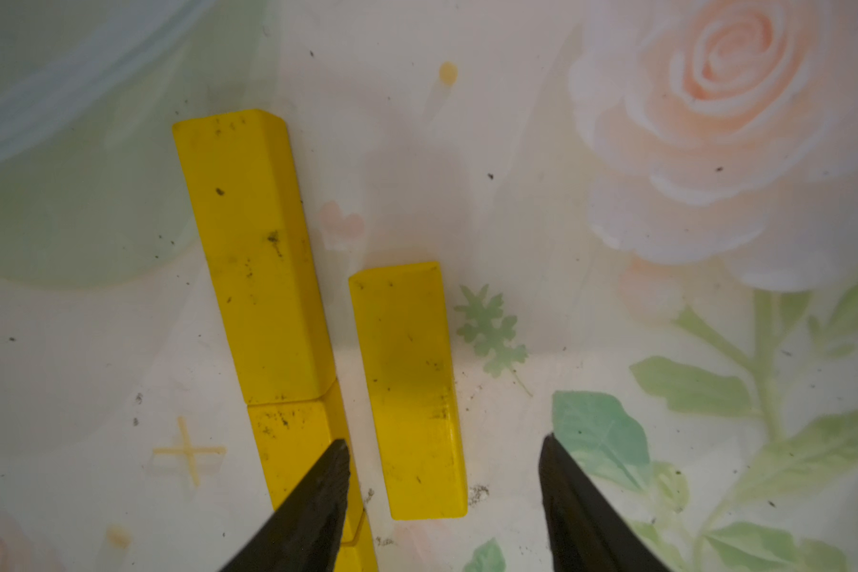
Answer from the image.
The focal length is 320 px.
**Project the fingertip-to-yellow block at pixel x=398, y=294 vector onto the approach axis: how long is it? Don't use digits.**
three centimetres

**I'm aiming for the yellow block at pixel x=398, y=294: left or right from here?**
left

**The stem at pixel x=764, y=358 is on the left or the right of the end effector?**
right

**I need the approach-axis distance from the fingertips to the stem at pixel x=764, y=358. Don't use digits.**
three centimetres

